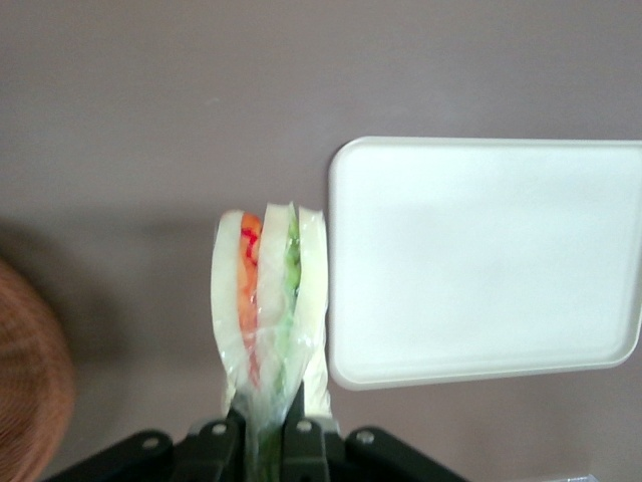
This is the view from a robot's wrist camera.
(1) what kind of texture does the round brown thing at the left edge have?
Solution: it has a woven, wicker-like texture.
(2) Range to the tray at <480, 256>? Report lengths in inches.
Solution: 16.8 inches, roughly.
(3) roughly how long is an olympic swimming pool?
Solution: an olympic swimming pool is 50 meters long.
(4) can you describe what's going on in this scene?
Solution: a black gripper is holding a wrapped sandwich with white bread and red and green fillings. a white rectangular tray sits to the right on a plain greyish surface, and part of a brown woven basket shows at the left edge.
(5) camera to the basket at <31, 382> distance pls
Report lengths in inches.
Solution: That's 13.5 inches.
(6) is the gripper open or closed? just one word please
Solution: closed
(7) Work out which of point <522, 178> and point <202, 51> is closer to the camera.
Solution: Point <202, 51>, by the look of it.
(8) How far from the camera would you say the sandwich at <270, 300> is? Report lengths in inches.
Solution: Approximately 5.6 inches.
